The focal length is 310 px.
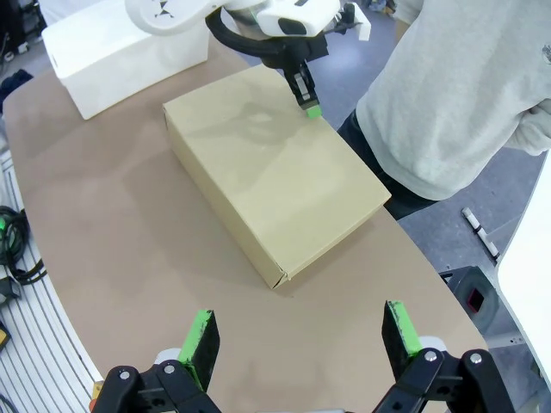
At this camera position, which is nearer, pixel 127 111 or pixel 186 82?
pixel 127 111

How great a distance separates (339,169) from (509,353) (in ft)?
6.001

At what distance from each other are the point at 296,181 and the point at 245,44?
0.203m

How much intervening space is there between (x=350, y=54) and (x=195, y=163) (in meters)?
2.311

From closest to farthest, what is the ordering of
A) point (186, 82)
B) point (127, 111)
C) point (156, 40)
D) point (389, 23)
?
1. point (156, 40)
2. point (127, 111)
3. point (186, 82)
4. point (389, 23)

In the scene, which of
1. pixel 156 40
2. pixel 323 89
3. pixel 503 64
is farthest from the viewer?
pixel 323 89

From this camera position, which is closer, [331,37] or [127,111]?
[127,111]

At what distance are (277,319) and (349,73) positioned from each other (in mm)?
2168

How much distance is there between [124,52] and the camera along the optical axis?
19.72 inches

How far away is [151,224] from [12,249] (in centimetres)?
40.9

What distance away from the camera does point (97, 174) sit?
21.00 inches

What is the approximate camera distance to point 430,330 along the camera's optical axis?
505 mm

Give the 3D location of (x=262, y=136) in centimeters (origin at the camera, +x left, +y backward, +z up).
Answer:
(1.9, -46.9, 11.9)

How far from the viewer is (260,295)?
493mm

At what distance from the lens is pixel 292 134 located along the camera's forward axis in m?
0.479

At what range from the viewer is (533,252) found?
597 millimetres

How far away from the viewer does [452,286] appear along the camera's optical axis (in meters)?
1.097

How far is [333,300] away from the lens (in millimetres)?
506

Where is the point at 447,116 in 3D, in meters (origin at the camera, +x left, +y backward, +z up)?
(-0.338, -0.525, 0.190)

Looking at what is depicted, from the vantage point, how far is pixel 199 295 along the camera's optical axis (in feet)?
1.571

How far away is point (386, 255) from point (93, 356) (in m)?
0.545

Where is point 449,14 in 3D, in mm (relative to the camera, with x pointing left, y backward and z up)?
(-308, -405, 351)

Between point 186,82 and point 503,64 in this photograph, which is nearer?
point 503,64
